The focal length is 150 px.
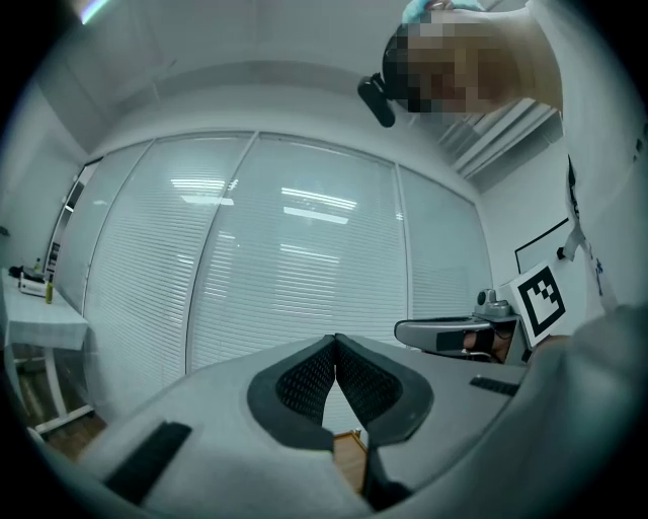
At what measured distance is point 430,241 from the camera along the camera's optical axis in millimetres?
924

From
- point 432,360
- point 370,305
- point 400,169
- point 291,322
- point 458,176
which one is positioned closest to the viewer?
point 432,360

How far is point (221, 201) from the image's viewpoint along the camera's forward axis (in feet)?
2.25

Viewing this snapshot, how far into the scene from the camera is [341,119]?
108.6cm

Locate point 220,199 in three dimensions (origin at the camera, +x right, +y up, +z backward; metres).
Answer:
(-0.567, 0.325, -0.686)

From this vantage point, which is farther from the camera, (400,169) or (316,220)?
(400,169)

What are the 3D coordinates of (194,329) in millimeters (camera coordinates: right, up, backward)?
(-587, -308, -522)

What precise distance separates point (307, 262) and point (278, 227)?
224 millimetres

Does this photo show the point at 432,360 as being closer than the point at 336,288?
Yes

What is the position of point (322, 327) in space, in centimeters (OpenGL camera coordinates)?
(-2.2, -30.2, -65.6)

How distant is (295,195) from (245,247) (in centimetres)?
38.7

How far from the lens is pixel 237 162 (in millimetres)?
763

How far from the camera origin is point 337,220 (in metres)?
0.81

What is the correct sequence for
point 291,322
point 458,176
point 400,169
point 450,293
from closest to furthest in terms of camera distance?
point 291,322, point 450,293, point 400,169, point 458,176

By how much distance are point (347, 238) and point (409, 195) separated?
641 millimetres

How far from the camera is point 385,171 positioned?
102.2cm

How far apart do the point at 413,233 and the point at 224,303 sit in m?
1.11

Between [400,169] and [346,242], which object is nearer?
[346,242]

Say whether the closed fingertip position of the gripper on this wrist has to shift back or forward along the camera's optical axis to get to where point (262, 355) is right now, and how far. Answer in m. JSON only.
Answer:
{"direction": "back", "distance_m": 0.036}

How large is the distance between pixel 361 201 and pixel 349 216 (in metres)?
0.15

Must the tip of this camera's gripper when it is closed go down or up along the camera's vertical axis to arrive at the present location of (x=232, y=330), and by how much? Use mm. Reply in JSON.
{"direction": "down", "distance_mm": 251}

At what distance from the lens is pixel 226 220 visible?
0.68 metres

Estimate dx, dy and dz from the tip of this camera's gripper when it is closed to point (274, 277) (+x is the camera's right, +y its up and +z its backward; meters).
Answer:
(-0.243, -0.022, -0.557)

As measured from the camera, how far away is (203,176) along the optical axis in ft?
2.29

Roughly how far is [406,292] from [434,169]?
1288 mm

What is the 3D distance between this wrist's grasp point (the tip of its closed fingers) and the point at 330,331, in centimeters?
60.7

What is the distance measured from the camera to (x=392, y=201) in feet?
3.09
